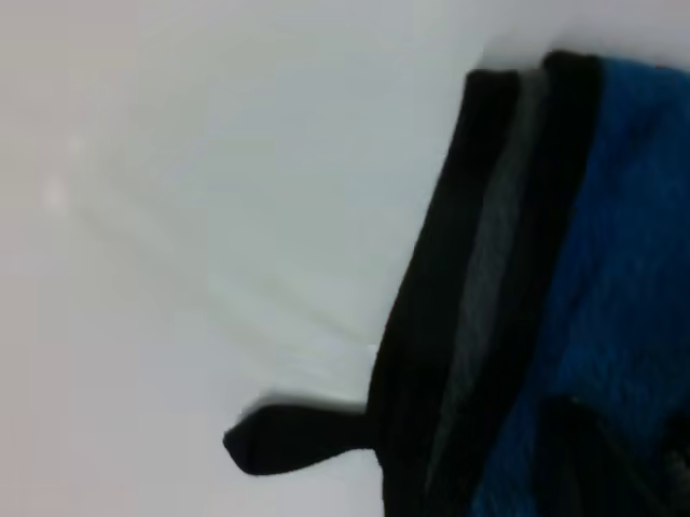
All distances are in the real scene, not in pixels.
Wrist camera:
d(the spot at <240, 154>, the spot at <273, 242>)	2 centimeters
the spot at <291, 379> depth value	15 centimeters
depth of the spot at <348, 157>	14 centimeters
